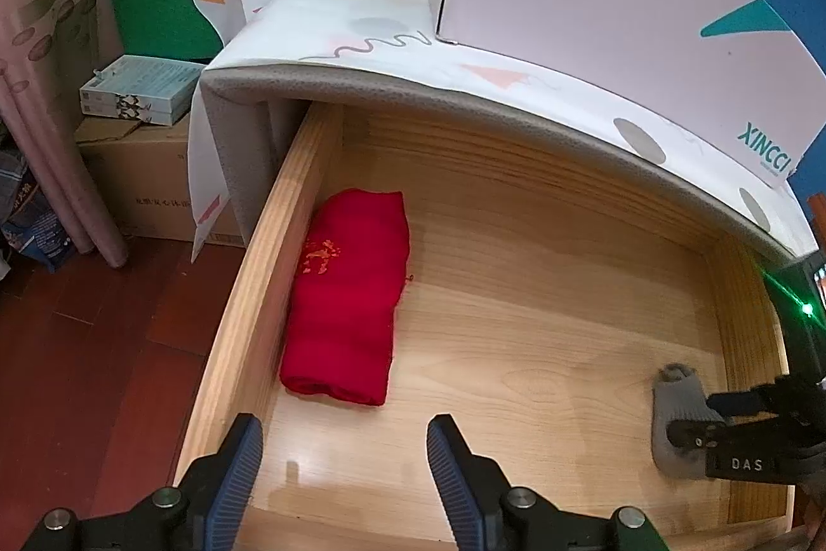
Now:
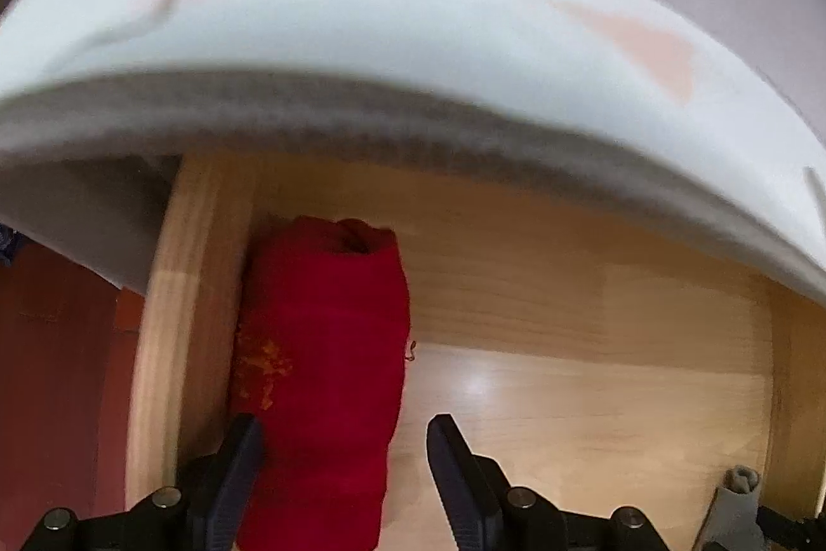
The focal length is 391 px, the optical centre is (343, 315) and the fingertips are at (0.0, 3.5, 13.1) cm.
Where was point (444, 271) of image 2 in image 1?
[436, 244]
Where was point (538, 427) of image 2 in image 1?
[507, 347]
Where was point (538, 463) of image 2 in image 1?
[507, 373]
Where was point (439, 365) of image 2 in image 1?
[429, 297]
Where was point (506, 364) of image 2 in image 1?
[480, 303]
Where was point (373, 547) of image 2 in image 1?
[381, 402]
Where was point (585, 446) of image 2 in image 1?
[545, 362]
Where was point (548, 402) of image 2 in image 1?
[514, 332]
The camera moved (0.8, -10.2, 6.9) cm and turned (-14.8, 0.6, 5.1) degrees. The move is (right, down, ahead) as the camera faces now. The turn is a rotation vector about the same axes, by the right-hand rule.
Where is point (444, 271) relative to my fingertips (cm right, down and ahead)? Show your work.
In image 1: (436, 244)
Lens distortion: small
With the camera's turn undone = (436, 244) rotated by (14.8, -0.6, -5.1) degrees = (428, 123)
Disparity in y = 123 - 271 = -148 px
Pixels from centre = 123 - 315 = -192 px
Depth = (focal length × move down - pixels from centre × move ahead) / disparity = (391 × (-10.2) - (-192) × 6.9) / (-148) = (-3988.2 - (-1324.8)) / (-148) = -2663.4 / (-148) = 18.0 cm
Right of the camera ≈ 4.8 cm
Down from the camera ≈ -2.1 cm
From the fingertips = (right, down, depth) - fingertips = (4.8, -2.1, 18.0) - (0.0, 3.5, 13.1) = (4.8, -5.6, 4.9) cm
If I closed now, would that point be between the fingertips? no
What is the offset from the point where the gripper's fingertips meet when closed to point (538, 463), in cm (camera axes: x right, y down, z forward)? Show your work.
In image 1: (507, 373)
Lens distortion: too large to triangulate
Depth by eye ≈ 16.0 cm
Right of the camera ≈ 9.3 cm
Down from the camera ≈ 7.0 cm
From the fingertips = (right, down, depth) - fingertips = (9.3, 7.0, 16.0) - (0.0, 3.5, 13.1) = (9.3, 3.5, 2.9) cm
If I closed now, would that point be between the fingertips? no
